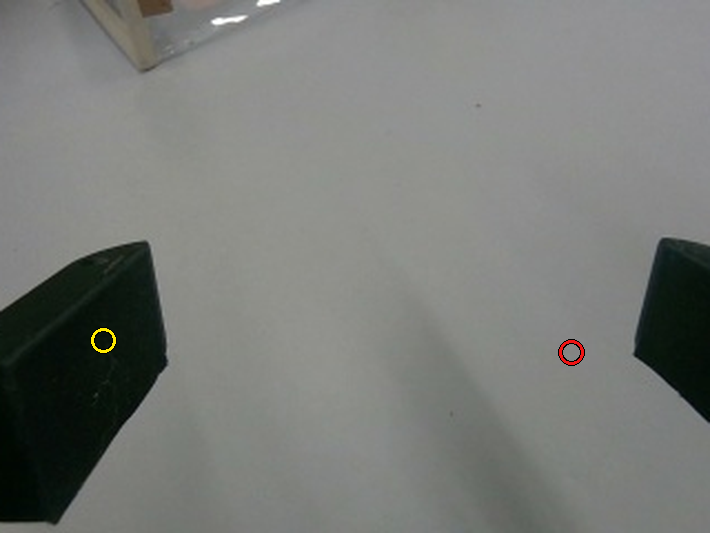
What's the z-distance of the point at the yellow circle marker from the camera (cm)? 7.1 cm
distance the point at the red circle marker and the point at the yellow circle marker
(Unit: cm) 14.9 cm
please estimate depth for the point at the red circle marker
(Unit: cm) 16.7 cm
